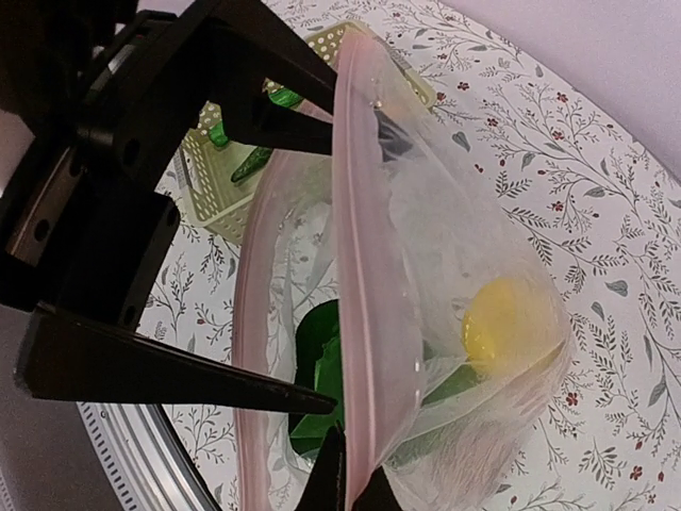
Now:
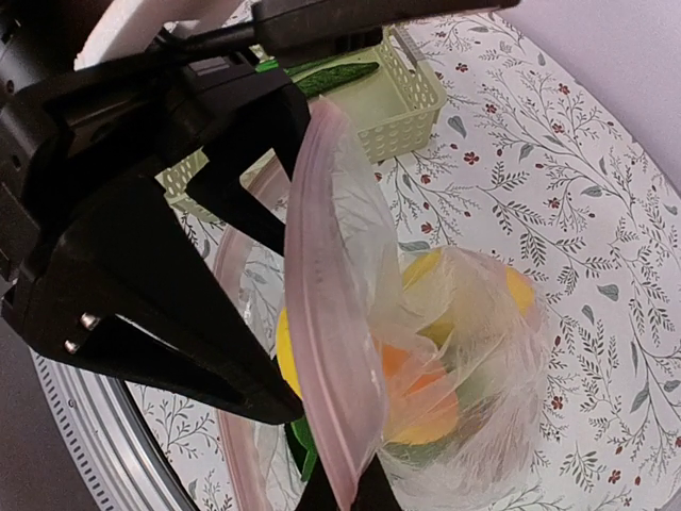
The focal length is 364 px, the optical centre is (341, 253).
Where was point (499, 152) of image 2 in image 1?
[502, 162]
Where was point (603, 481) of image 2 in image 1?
[625, 478]
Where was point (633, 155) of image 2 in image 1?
[634, 154]
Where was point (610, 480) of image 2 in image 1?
[631, 477]
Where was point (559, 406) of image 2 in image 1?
[574, 402]
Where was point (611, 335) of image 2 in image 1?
[622, 330]
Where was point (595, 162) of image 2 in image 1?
[596, 164]
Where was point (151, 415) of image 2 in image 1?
[180, 423]
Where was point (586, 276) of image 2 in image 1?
[594, 274]
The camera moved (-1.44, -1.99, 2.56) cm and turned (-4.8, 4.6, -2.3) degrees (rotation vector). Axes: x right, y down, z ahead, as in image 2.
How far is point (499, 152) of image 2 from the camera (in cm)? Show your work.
Match in image 1: (502, 162)
Lens distortion: too large to triangulate
Estimated depth ≈ 37.8 cm
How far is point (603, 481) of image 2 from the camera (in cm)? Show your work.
Match in image 1: (625, 478)
Lens distortion: too large to triangulate
Estimated depth ≈ 26.5 cm
